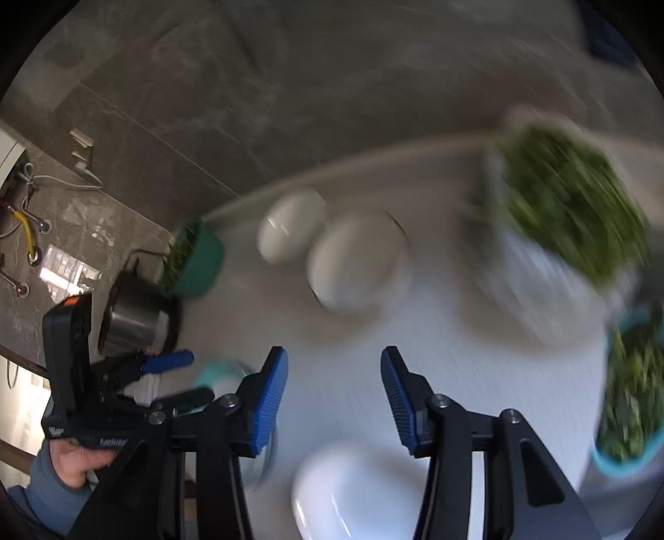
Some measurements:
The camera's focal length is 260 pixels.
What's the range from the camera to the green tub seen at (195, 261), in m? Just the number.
0.507

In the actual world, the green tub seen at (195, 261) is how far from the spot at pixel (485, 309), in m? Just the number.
0.545

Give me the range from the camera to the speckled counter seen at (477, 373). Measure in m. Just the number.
0.215

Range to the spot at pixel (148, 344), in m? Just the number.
0.518

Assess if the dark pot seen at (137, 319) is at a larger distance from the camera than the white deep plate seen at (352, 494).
yes

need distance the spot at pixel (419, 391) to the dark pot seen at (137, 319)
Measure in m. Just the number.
0.655

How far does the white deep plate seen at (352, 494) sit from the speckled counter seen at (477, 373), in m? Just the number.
0.195

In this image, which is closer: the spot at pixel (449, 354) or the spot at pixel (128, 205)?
spot at pixel (449, 354)

